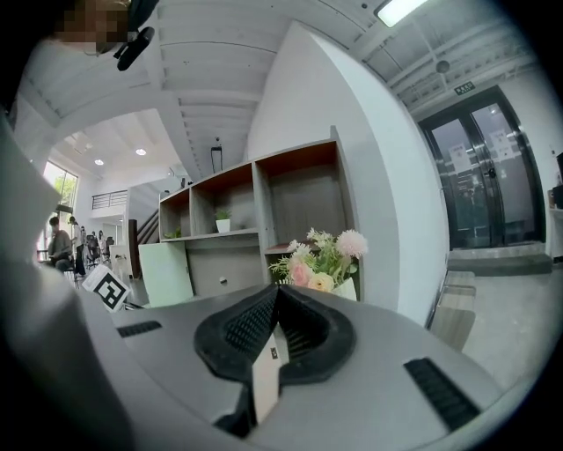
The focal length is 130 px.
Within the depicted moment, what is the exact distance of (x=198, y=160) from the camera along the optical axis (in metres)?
2.665

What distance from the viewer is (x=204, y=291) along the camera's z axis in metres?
0.614

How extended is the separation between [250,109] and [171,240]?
2.116 m

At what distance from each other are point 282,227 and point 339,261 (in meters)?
0.272

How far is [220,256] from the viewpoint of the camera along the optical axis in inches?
22.65

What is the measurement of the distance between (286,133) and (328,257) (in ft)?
2.935

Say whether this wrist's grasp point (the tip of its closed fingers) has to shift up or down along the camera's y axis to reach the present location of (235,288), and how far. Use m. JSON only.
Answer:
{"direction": "down", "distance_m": 0.260}

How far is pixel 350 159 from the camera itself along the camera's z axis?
0.413 m

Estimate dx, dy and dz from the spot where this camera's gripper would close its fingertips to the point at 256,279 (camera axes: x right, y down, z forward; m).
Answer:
(-0.096, 0.193, 0.409)

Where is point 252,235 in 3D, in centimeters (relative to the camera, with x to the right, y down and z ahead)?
(-11.5, 6.1, 51.2)

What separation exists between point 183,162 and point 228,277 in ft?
9.423

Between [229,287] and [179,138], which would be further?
[179,138]

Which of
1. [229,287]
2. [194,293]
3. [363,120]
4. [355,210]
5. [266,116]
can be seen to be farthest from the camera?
[266,116]

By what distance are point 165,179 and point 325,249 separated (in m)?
5.711

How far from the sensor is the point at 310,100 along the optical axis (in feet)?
1.798

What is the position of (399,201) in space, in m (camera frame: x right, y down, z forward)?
(0.341, -0.054, 0.305)

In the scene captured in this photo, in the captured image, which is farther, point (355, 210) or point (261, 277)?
point (261, 277)

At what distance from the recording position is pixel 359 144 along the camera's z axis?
1.216 ft

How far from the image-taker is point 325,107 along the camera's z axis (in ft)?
1.551

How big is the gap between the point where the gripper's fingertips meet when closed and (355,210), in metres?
0.273

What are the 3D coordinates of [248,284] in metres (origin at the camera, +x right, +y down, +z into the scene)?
(-0.141, 0.279, 0.527)

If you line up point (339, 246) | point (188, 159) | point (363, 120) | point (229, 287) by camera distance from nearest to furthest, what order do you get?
point (339, 246), point (363, 120), point (229, 287), point (188, 159)

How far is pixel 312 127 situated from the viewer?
1.871 ft

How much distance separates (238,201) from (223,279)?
0.378 m

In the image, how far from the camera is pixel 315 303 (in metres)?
0.075

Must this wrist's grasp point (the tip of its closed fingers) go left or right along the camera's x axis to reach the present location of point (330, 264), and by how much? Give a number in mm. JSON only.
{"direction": "right", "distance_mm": 105}
